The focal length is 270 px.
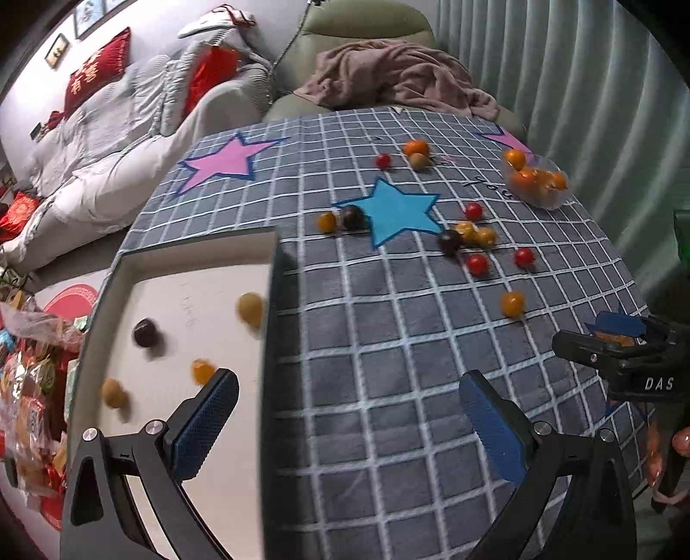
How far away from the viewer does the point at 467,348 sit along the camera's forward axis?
0.196 meters

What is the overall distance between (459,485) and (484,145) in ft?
1.775

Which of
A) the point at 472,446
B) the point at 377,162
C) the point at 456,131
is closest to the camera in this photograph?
the point at 472,446

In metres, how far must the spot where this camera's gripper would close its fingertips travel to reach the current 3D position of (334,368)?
0.064

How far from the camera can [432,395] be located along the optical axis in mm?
177

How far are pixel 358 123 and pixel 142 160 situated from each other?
37.15 inches

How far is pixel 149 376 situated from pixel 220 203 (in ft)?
0.793

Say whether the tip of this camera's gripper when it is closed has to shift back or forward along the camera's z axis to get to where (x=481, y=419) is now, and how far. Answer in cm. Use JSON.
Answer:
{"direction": "back", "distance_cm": 4.7}

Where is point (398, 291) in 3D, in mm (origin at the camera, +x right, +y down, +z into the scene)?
(44, -3, 228)

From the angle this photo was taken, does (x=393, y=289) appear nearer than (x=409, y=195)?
Yes

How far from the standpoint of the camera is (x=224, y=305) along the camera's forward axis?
0.222 metres

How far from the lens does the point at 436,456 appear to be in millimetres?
151

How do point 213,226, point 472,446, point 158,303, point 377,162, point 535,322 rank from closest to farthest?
point 472,446
point 535,322
point 158,303
point 213,226
point 377,162

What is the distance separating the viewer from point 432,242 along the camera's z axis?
0.261 meters

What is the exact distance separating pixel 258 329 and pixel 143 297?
0.517 feet

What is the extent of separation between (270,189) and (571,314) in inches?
15.49

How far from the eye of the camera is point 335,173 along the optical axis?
1.118 ft

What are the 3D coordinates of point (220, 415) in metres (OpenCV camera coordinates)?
(-0.050, 0.048, 0.088)

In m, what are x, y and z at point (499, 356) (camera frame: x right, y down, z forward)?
(0.125, 0.051, 0.190)

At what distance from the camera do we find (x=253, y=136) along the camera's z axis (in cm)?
45.2

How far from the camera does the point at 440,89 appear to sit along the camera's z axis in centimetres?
67.6

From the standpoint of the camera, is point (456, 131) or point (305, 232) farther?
point (456, 131)

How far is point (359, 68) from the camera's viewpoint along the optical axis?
650 mm

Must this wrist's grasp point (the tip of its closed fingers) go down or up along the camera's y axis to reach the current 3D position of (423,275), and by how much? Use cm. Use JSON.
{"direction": "up", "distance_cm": 5.2}

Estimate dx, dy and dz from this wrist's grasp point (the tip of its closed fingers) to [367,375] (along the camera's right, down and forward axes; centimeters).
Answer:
(1.4, 2.4, 5.7)

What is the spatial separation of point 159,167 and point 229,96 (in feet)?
1.324

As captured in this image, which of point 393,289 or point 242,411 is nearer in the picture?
point 242,411
